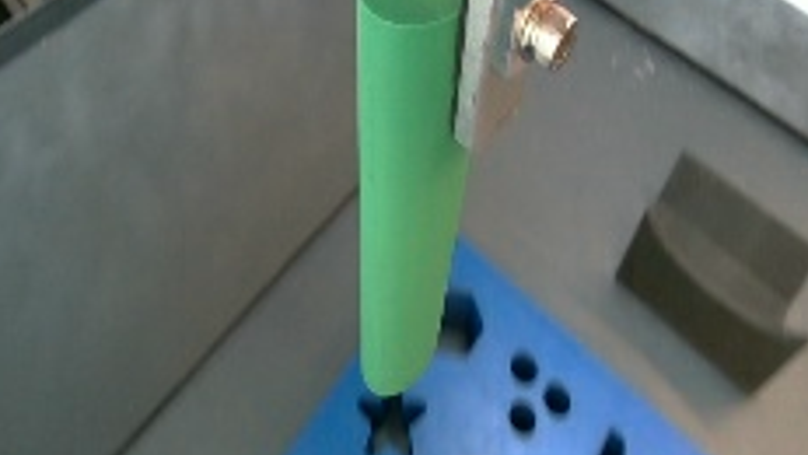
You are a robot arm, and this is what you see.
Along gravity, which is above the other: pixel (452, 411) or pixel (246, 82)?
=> pixel (246, 82)
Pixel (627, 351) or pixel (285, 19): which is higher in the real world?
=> pixel (285, 19)
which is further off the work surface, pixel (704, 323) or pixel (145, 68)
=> pixel (145, 68)
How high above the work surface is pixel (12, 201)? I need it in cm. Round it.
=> 12 cm
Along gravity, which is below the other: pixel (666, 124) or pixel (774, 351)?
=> pixel (666, 124)
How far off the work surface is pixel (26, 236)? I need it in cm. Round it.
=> 10 cm
